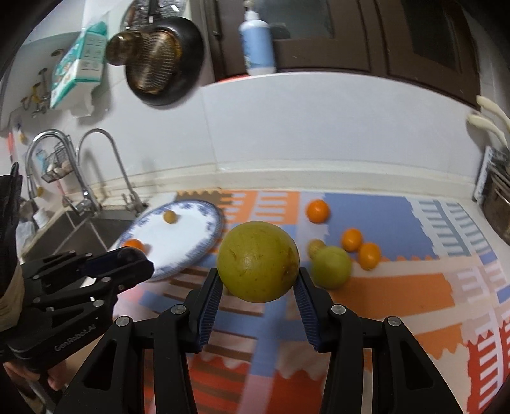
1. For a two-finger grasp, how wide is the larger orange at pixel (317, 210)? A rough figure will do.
4 centimeters
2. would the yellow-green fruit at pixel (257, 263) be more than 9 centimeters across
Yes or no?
No
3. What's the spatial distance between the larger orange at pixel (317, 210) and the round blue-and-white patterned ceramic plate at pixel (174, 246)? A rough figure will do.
24 centimeters
